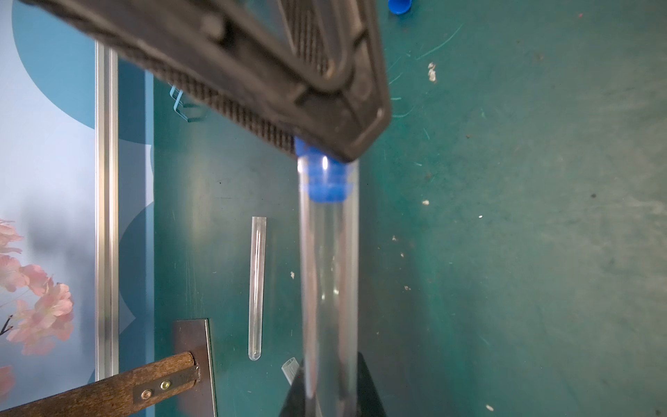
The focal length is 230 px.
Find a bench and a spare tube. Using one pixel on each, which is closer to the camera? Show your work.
Bench: pixel (505, 252), depth ≈ 12.6 cm
Spare tube: pixel (258, 288), depth ≈ 25.7 cm
Depths: 12.6 < 25.7
Closer to the camera: bench
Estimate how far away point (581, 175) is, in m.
0.11
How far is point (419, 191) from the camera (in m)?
0.15
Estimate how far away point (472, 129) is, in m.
0.14
